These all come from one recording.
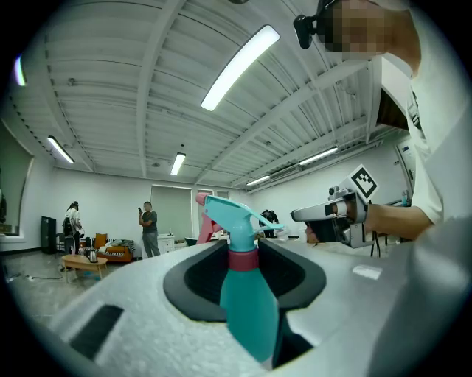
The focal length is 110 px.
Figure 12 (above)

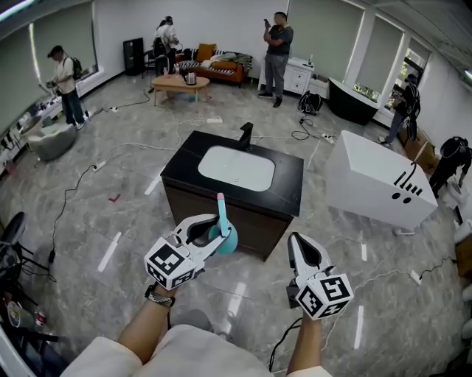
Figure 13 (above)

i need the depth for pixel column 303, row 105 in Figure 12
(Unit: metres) Pixel column 303, row 105 in Figure 12 sits about 1.62 m away.
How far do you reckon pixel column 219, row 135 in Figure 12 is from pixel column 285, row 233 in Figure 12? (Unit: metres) Just about 4.48 m.
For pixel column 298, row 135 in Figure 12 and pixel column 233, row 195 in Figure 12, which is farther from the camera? Pixel column 233, row 195 in Figure 12.
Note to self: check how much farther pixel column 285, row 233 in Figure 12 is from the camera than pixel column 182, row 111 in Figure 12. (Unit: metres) Just about 2.82 m.
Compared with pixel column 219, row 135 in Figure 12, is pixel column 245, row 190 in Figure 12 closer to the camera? No.
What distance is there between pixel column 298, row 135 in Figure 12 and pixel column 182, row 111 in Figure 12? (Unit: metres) They're about 2.61 m apart.
